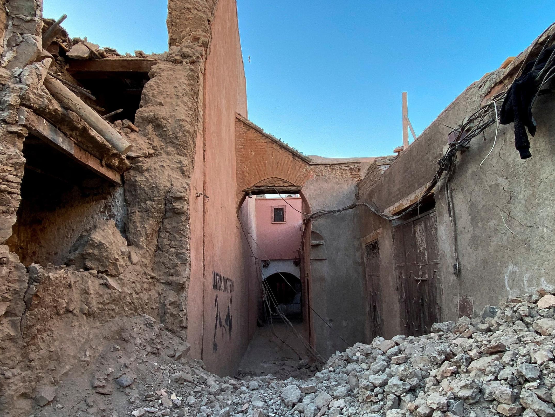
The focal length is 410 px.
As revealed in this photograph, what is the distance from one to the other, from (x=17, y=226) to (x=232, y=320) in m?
4.52

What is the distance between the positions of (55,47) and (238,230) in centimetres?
579

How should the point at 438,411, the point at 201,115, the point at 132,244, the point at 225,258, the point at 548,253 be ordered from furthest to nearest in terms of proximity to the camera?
the point at 225,258
the point at 201,115
the point at 132,244
the point at 548,253
the point at 438,411

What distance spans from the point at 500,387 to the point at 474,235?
7.33 feet

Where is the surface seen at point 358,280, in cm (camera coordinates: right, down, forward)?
(191, 173, 962)

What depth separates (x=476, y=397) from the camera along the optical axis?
2.27 metres

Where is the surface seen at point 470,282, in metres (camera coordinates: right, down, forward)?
(2.02, 0.79, 4.24)

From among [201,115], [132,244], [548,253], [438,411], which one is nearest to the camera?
[438,411]

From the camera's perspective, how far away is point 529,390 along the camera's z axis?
7.08ft

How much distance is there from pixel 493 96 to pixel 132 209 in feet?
11.8

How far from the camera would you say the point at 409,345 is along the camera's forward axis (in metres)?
3.34

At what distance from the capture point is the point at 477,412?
7.25 feet

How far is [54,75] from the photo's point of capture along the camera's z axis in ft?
14.9

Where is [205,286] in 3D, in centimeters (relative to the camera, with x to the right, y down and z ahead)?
(-94, 104, 532)

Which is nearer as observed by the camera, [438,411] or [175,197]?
[438,411]

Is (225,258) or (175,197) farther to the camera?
(225,258)

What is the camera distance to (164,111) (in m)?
4.39

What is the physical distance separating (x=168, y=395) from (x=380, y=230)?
5446 mm

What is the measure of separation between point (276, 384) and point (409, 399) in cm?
152

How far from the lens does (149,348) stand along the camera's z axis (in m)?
3.53

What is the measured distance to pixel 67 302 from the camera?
3.05m

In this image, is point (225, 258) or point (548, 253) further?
point (225, 258)

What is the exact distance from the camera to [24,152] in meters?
3.53
